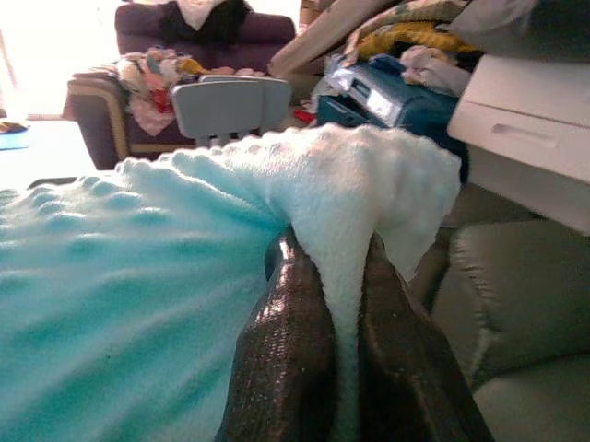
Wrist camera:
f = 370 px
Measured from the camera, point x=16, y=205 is one hundred forty-seven millimetres away.
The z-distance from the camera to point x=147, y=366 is eighty-four millimetres.
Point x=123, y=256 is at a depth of one hundred four millimetres.
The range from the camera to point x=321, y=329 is sixty millimetres.
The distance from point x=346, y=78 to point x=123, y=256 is one thousand two hundred fifty-eight millimetres.
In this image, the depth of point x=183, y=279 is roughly one hundred one millimetres.
